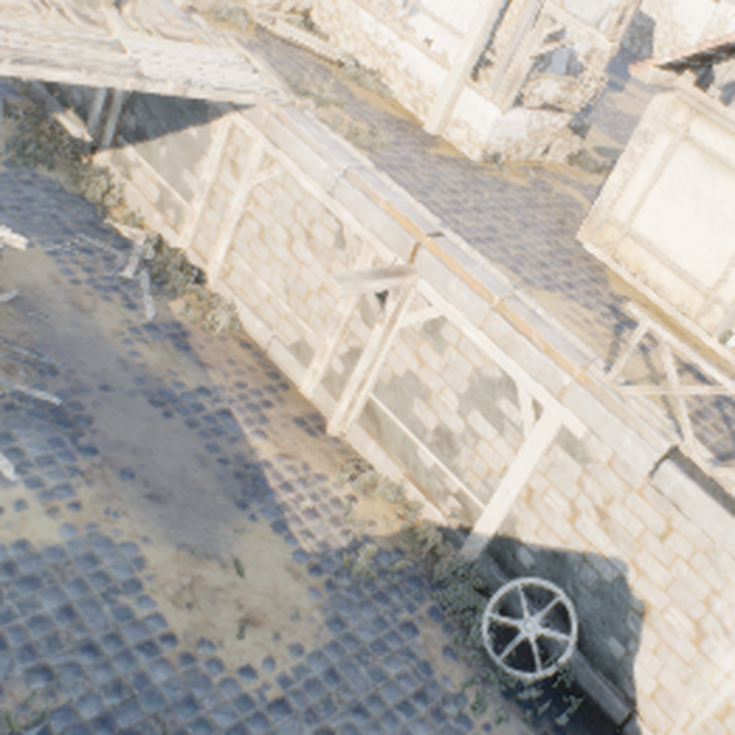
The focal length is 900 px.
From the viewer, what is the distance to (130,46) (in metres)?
12.9

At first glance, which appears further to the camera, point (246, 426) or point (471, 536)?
point (246, 426)

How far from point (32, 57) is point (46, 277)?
12.1 feet

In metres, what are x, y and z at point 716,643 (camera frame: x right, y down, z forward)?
(4.02, 3.12, 10.12)

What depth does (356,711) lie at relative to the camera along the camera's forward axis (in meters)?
10.2

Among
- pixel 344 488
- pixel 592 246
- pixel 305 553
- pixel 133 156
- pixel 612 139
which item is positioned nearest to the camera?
pixel 305 553

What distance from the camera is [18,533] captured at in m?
10.6

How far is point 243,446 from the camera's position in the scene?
1286 centimetres

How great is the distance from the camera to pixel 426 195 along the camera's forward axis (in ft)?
44.3

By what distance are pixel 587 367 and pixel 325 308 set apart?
4476 millimetres

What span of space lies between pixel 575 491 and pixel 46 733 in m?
6.04

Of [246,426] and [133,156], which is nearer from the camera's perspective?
[246,426]

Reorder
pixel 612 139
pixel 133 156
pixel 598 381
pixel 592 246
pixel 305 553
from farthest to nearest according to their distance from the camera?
1. pixel 612 139
2. pixel 133 156
3. pixel 592 246
4. pixel 305 553
5. pixel 598 381

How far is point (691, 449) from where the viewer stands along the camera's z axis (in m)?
10.0

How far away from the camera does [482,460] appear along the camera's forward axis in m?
12.1

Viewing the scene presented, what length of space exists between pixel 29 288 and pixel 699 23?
26257 mm

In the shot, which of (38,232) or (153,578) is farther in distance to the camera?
(38,232)

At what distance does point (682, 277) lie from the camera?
13247 mm

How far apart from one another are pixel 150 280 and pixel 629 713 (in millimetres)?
9592

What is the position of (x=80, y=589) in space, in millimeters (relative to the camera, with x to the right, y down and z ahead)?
(-2881, 2251, 10303)

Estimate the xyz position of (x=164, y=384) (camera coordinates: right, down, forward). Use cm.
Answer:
(-271, 16, 1328)

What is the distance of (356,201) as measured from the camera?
12.7m

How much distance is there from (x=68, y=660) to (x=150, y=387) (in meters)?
4.32
